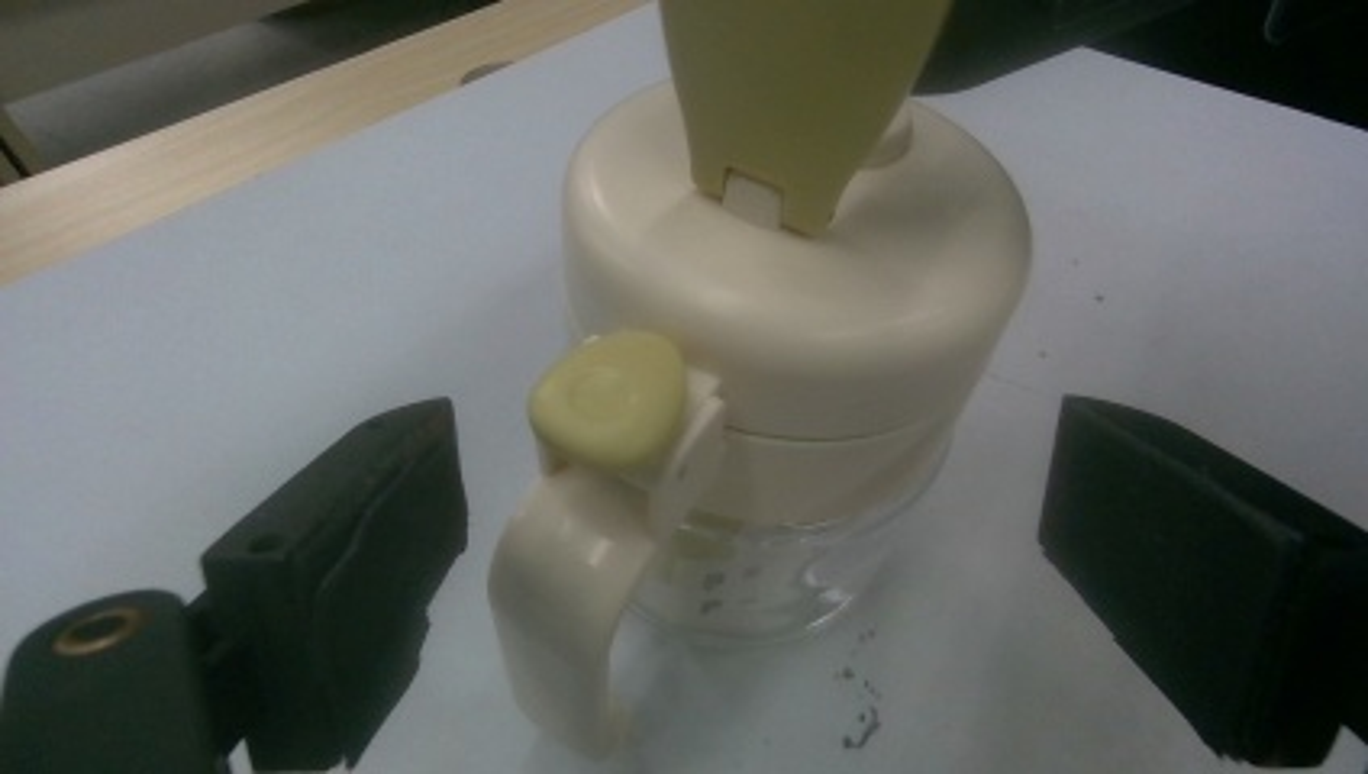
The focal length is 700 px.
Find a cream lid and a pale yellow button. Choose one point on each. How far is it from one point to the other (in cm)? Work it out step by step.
Cream lid: pixel (808, 275), depth ≈ 9.9 cm
Pale yellow button: pixel (611, 395), depth ≈ 8.6 cm
Gap in the image plane ≈ 3.1 cm
Depth gap = 9.9 - 8.6 = 1.3 cm
Total distance = sqrt(gap in the image plane^2 + depth gap^2) = sqrt(3.1^2 + 1.3^2) = 3.4 cm
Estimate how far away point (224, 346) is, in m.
0.23
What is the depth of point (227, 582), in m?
0.06
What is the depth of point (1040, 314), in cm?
26.9
